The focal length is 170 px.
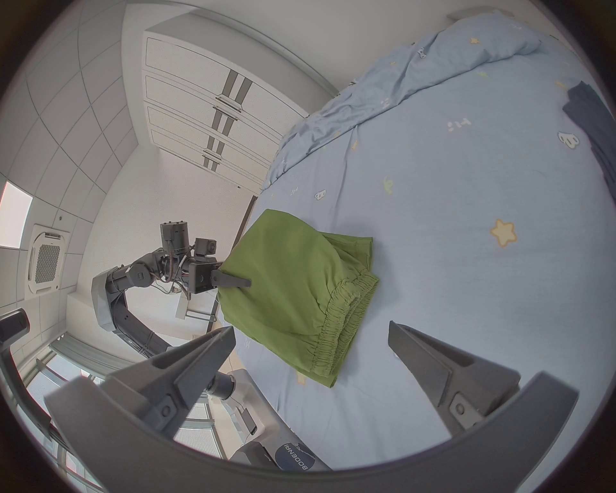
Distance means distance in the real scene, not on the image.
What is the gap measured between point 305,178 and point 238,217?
2977mm

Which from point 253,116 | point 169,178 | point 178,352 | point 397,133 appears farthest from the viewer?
point 169,178

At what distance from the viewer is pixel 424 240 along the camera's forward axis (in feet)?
0.723

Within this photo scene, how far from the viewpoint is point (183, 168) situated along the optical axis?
244.1 centimetres

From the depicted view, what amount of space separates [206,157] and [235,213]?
153.9cm

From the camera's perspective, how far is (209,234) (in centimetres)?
288.4

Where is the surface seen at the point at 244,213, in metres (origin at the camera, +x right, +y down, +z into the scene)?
(-1.325, -0.712, 3.336)

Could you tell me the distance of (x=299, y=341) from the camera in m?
0.239

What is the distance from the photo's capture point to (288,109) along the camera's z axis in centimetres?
99.9

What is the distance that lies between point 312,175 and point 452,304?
0.597 metres

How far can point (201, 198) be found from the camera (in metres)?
2.784

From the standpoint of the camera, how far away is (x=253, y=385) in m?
0.390

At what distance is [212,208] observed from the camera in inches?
114.69

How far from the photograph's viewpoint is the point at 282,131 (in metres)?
1.217

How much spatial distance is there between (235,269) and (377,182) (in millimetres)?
339

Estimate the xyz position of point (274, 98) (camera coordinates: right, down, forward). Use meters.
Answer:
(-0.232, -1.054, 0.920)

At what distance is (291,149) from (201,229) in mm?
2761

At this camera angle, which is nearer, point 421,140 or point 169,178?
point 421,140

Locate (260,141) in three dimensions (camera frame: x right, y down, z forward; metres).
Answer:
(-0.432, -0.986, 1.365)

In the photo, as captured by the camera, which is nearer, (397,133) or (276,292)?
(276,292)

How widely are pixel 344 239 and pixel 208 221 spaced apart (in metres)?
3.269

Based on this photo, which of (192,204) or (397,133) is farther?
(192,204)

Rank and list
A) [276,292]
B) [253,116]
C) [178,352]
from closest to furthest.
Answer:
[178,352], [276,292], [253,116]
